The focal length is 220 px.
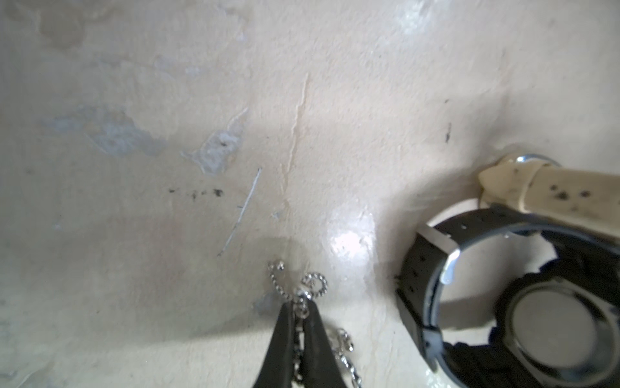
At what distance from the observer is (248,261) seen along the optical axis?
3.77 inches

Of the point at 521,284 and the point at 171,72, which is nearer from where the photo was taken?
the point at 171,72

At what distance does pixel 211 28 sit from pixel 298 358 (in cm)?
11.5

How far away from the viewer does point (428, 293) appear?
0.082m

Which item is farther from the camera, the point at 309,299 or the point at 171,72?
the point at 309,299

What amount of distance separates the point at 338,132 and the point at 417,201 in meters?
0.047

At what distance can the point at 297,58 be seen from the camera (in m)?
0.082

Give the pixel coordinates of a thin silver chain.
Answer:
[314, 285]

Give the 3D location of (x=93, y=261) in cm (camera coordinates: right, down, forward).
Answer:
(-8.5, 2.8, 9.0)

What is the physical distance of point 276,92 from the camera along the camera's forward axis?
0.274 ft

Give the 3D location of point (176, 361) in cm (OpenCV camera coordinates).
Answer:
(-5.8, 7.6, 10.2)

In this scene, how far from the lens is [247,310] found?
100 mm

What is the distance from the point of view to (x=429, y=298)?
3.27 inches

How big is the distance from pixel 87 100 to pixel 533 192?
0.522ft

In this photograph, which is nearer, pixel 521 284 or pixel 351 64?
pixel 351 64

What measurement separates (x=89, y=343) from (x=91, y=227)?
5.2cm

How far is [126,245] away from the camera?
8.9cm

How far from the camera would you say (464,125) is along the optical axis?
3.69 inches
